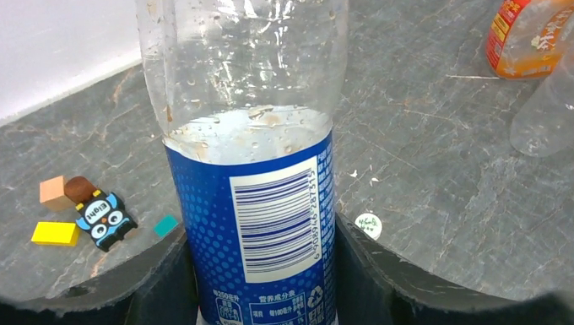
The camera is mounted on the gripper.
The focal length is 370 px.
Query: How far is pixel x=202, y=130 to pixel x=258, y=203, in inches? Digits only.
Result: 0.9
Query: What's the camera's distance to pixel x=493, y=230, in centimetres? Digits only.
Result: 39.9
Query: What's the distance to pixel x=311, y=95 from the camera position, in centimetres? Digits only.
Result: 9.5
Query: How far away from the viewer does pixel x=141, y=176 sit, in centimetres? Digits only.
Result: 46.5
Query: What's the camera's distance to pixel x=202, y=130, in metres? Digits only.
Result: 0.090
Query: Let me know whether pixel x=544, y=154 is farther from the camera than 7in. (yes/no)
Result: Yes.
